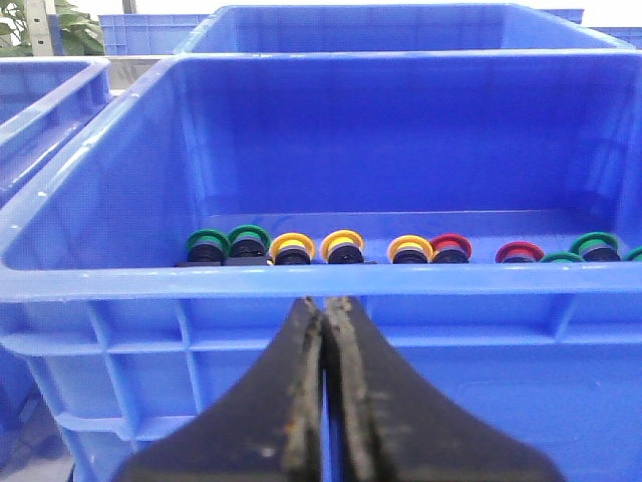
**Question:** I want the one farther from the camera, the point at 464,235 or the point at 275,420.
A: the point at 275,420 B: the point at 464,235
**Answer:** B

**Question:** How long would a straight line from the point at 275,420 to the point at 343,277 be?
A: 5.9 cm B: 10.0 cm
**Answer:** B

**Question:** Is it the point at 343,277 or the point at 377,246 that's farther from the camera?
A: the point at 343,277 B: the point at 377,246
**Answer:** B

